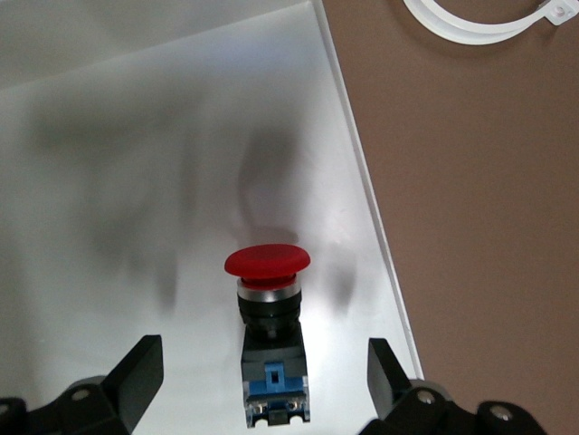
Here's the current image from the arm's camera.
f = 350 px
Depth comparison of the button at pixel (268, 265) and point (121, 263): the farther is point (121, 263).
From the viewpoint of this photo, point (198, 324) is 7.3 inches away.
Point (203, 291) lies at roughly 7.3 inches from the camera.
From the viewpoint of this photo, point (496, 352) is 13.6 inches away.
The estimated depth of point (450, 204) from the camera is 13.1 inches.
distance from point (121, 263) to point (450, 204) is roughly 11.2 inches
